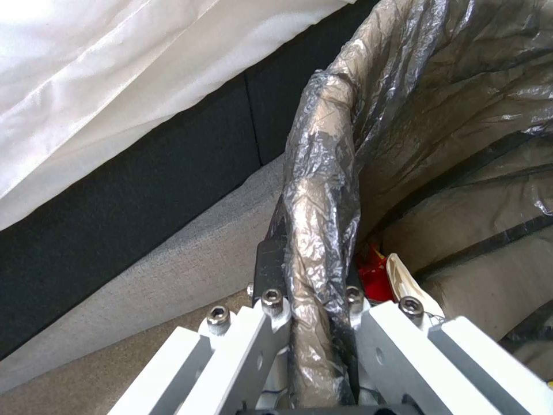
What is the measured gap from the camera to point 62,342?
479 mm

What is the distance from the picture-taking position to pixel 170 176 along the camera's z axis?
36.4 cm

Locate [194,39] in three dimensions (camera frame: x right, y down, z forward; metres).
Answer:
(-0.077, -0.121, 0.264)

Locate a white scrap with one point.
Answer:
[405, 284]

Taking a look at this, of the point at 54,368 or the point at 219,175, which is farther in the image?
the point at 54,368

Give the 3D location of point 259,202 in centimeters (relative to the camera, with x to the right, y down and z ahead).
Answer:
(-2.7, -1.0, 46.3)

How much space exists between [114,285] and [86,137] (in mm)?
230

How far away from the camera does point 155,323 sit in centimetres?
53.7

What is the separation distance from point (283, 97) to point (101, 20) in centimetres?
24.7

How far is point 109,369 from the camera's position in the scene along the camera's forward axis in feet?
1.74

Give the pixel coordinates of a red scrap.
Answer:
[376,277]

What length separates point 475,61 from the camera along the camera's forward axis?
0.615ft

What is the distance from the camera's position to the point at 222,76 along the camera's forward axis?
1.055 ft

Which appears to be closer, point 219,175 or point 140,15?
point 140,15

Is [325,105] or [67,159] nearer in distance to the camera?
[325,105]

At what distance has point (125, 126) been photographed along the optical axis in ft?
0.92

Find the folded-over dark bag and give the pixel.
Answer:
(322, 191)

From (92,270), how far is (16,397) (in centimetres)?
34.4

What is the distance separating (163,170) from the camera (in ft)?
1.16

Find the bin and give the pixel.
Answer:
(461, 173)

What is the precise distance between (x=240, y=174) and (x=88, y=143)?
0.20 m
